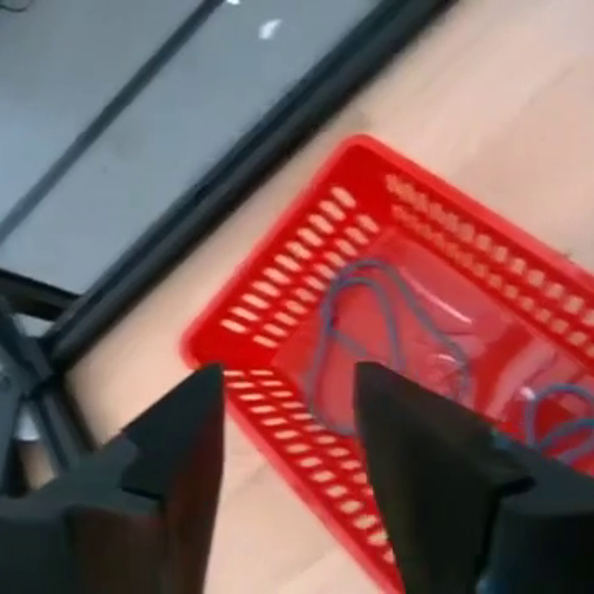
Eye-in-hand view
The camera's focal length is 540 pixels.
side offset from the fingertips to the red basket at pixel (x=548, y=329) (centimetres; count right as positive): 11
